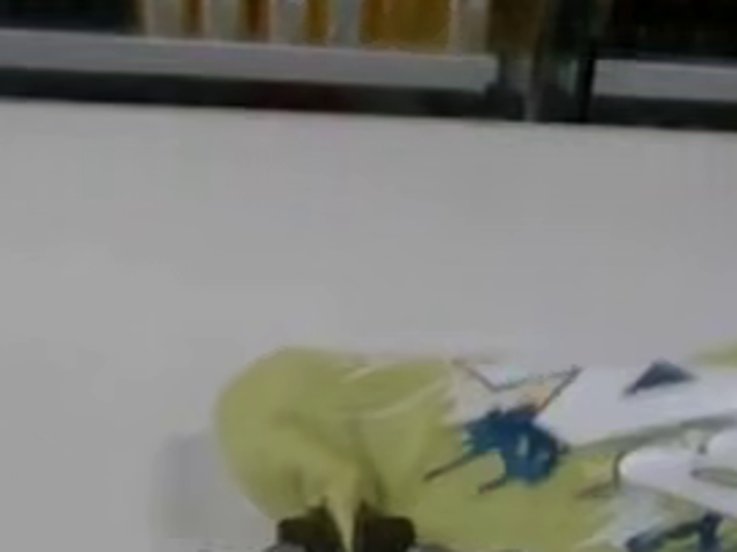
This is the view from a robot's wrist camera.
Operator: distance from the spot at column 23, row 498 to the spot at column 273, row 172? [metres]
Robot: About 0.273 m, straight-line.
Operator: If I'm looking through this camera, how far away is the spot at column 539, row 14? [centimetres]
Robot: It's 100.5 cm away.
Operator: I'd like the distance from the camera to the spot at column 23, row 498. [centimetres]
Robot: Around 24.4 cm.
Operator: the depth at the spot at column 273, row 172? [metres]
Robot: 0.486 m, roughly.
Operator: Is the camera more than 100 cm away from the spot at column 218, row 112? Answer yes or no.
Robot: No
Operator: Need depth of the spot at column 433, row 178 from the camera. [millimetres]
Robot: It's 506 mm away.
